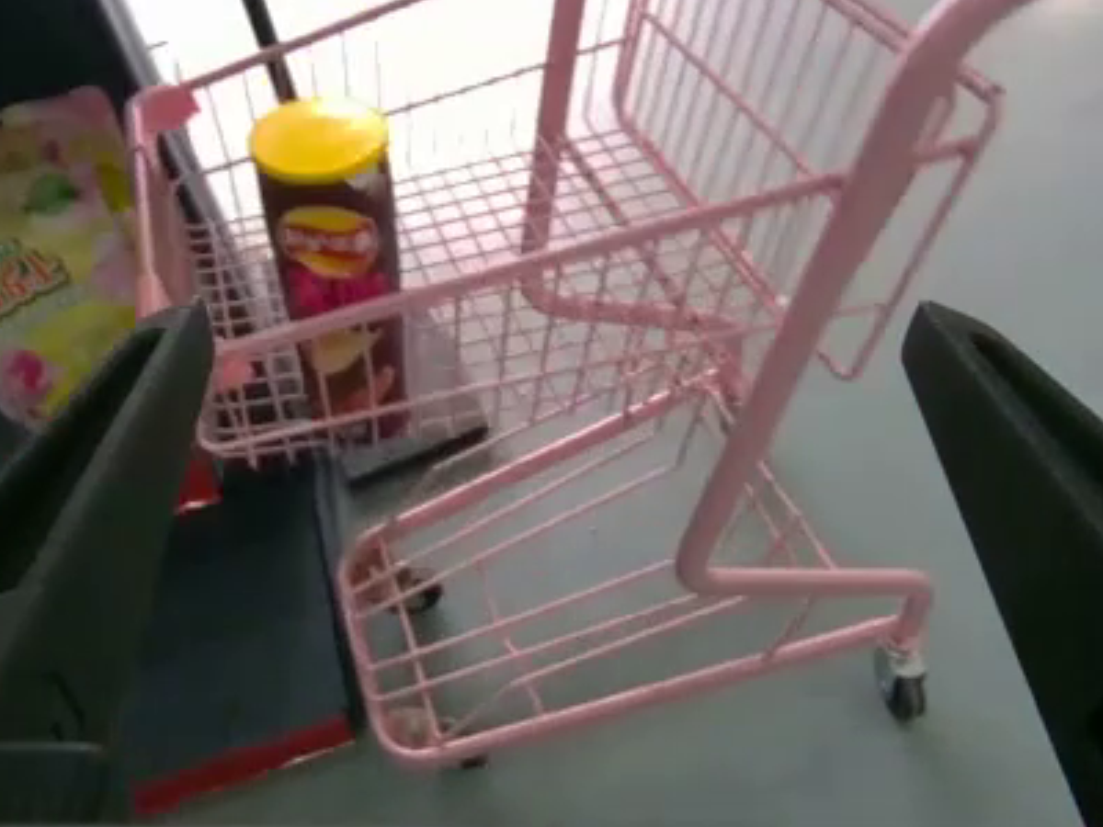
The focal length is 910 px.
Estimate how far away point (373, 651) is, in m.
1.07
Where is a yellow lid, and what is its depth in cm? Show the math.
Pixel: (318, 139)
Edge pixels: (252, 141), (387, 141)
Size in the image = 387 - 252 = 135 px
Actual size ≈ 6.7 cm
Depth = focal length · actual size / size in the image = 910 · 6.7 / 135 = 45.2 cm
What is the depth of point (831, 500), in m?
1.20
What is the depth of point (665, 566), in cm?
114.9
